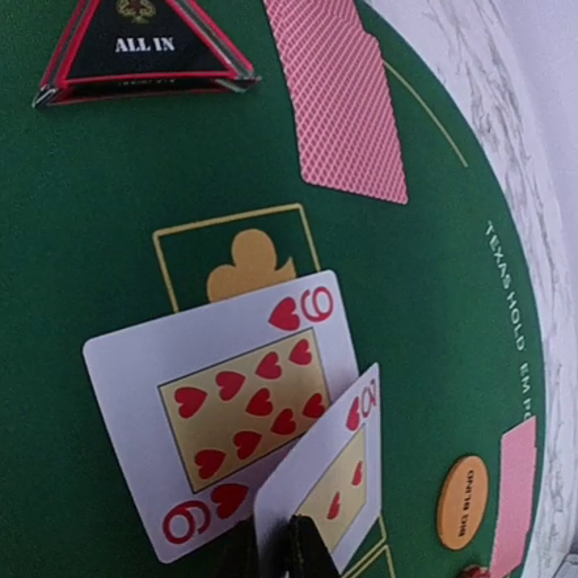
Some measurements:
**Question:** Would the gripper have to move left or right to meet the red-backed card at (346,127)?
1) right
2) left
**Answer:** 1

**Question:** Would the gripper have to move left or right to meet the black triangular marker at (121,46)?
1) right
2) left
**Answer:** 2

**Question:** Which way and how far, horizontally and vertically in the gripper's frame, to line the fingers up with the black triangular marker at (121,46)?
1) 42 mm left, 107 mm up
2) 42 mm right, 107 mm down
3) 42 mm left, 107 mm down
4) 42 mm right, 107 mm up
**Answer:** 1

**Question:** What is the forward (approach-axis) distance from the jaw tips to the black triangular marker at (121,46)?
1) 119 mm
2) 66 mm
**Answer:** 2

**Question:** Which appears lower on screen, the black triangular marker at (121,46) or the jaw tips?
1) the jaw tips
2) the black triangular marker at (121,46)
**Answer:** 1

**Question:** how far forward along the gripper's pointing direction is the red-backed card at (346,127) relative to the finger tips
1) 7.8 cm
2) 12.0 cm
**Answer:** 2

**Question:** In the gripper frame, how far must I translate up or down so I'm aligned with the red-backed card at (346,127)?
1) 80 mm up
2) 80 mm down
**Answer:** 1

